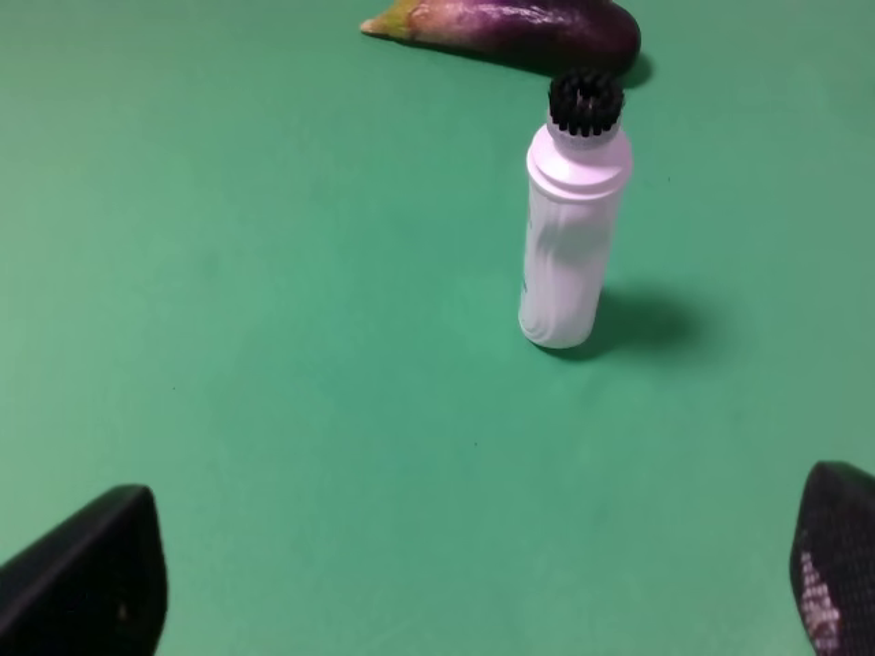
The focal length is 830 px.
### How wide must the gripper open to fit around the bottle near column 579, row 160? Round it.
approximately 3 cm

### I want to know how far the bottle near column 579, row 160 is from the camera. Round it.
approximately 30 cm

